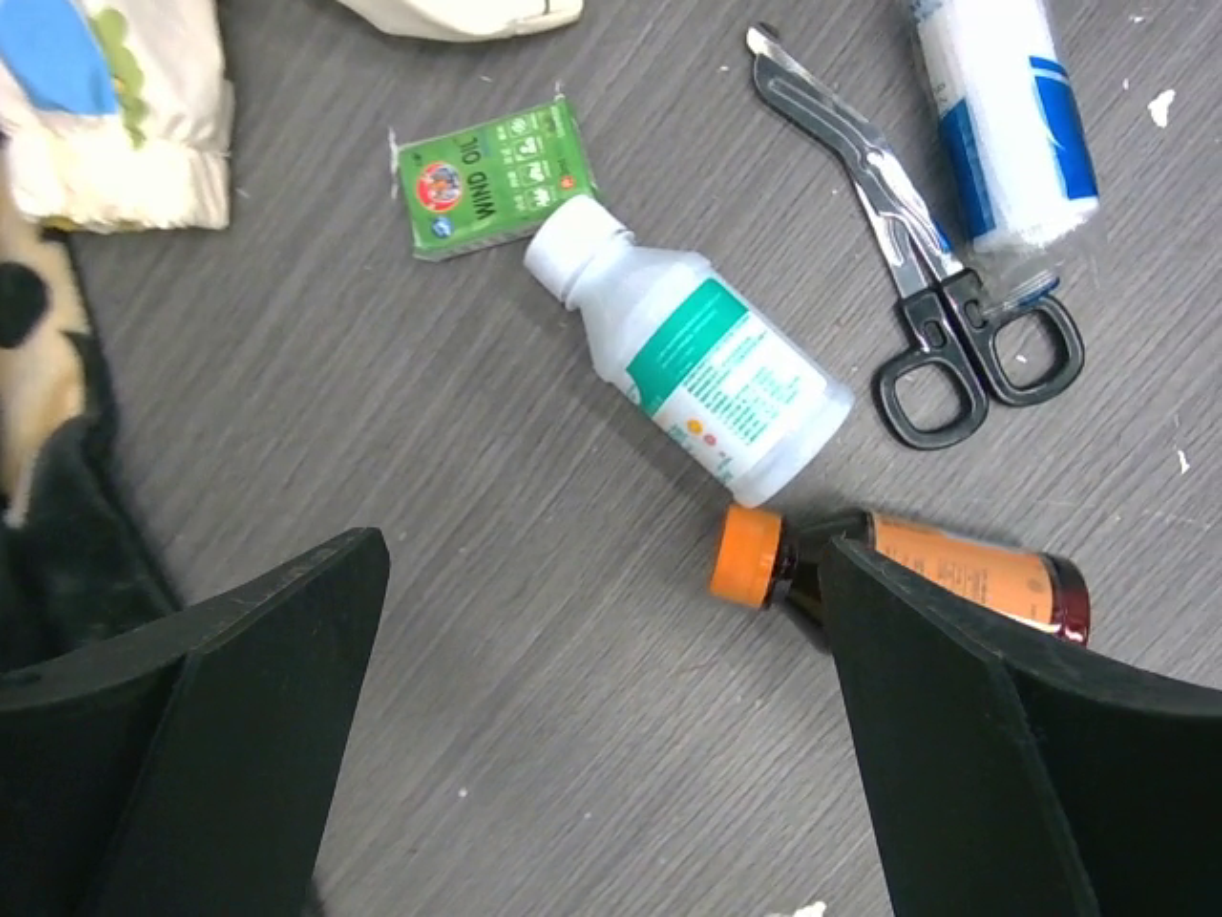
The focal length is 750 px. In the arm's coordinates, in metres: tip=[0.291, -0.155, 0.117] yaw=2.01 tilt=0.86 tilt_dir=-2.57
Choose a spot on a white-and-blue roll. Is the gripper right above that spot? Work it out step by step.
White-and-blue roll: at (999, 81)
Where the gripper would land: (647, 503)
Error right in the image ≈ 0.097 m
Error up in the image ≈ 0.119 m
Image right, in the arm's axes = (cos(yaw), sin(yaw)) = (cos(2.01), sin(2.01)) = (-0.425, 0.905)
Image up, in the arm's axes = (-sin(yaw), cos(yaw)) = (-0.905, -0.425)
Move = error right · image right + error up · image up = 0.097 · (-0.425, 0.905) + 0.119 · (-0.905, -0.425) = (-0.149, 0.037) m
Target = tip + move = (0.291, -0.155) + (-0.149, 0.037) = (0.142, -0.118) m
Length of the move = √((-0.149)² + 0.037²) = 0.154 m
Lined up (within 0.02 m)? 0.154 ≥ 0.02, so no
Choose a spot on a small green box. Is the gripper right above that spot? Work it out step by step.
Small green box: at (482, 186)
Where the gripper would land: (647, 503)
Error right in the image ≈ -0.050 m
Error up in the image ≈ 0.099 m
Image right, in the arm's axes = (cos(yaw), sin(yaw)) = (cos(2.01), sin(2.01)) = (-0.425, 0.905)
Image up, in the arm's axes = (-sin(yaw), cos(yaw)) = (-0.905, -0.425)
Move = error right · image right + error up · image up = -0.050 · (-0.425, 0.905) + 0.099 · (-0.905, -0.425) = (-0.068, -0.087) m
Target = tip + move = (0.291, -0.155) + (-0.068, -0.087) = (0.223, -0.242) m
Length of the move = √((-0.068)² + (-0.087)²) = 0.110 m
Lined up (within 0.02 m)? 0.110 ≥ 0.02, so no
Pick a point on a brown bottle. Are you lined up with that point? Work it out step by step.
Brown bottle: at (770, 554)
Where the gripper would land: (647, 503)
Error right in the image ≈ 0.038 m
Error up in the image ≈ -0.011 m
Image right, in the arm's axes = (cos(yaw), sin(yaw)) = (cos(2.01), sin(2.01)) = (-0.425, 0.905)
Image up, in the arm's axes = (-sin(yaw), cos(yaw)) = (-0.905, -0.425)
Move = error right · image right + error up · image up = 0.038 · (-0.425, 0.905) + (-0.011) · (-0.905, -0.425) = (-0.006, 0.039) m
Target = tip + move = (0.291, -0.155) + (-0.006, 0.039) = (0.285, -0.116) m
Length of the move = √((-0.006)² + 0.039²) = 0.039 m
Lined up (within 0.02 m)? 0.039 ≥ 0.02, so no
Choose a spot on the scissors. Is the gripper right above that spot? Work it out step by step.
Scissors: at (948, 314)
Where the gripper would land: (647, 503)
Error right in the image ≈ 0.093 m
Error up in the image ≈ 0.061 m
Image right, in the arm's axes = (cos(yaw), sin(yaw)) = (cos(2.01), sin(2.01)) = (-0.425, 0.905)
Image up, in the arm's axes = (-sin(yaw), cos(yaw)) = (-0.905, -0.425)
Move = error right · image right + error up · image up = 0.093 · (-0.425, 0.905) + 0.061 · (-0.905, -0.425) = (-0.095, 0.058) m
Target = tip + move = (0.291, -0.155) + (-0.095, 0.058) = (0.196, -0.097) m
Length of the move = √((-0.095)² + 0.058²) = 0.111 m
Lined up (within 0.02 m)? 0.111 ≥ 0.02, so no
